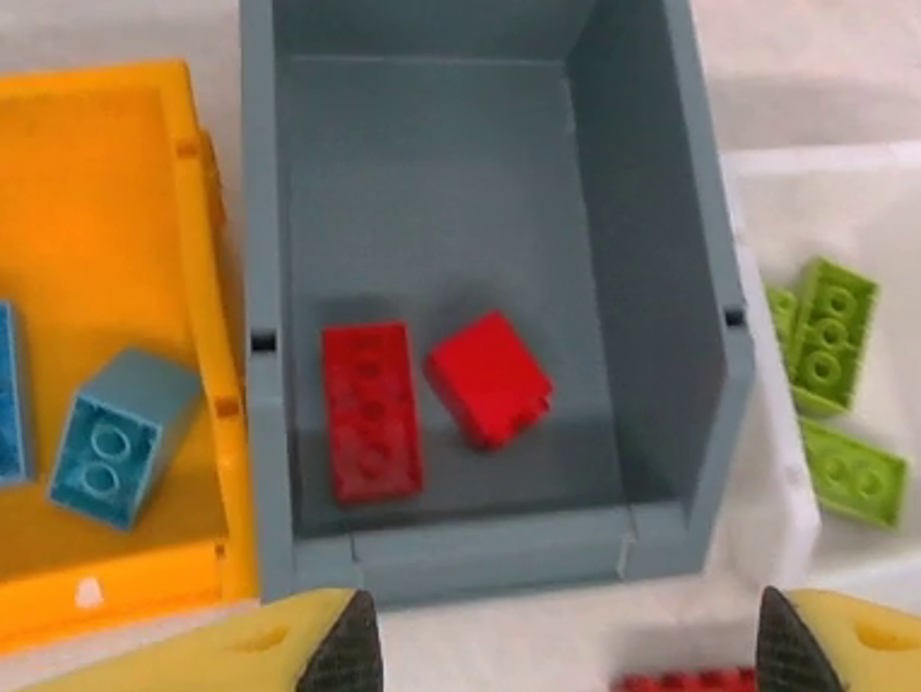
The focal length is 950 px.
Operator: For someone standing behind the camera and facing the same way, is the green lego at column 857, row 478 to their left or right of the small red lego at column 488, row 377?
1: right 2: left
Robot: 1: right
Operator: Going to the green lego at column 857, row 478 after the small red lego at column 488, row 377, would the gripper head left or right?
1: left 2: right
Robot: 2: right
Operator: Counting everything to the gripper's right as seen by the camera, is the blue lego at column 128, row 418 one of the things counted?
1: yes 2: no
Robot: 2: no
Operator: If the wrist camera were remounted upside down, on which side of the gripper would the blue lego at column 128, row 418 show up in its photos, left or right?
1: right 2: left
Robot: 1: right
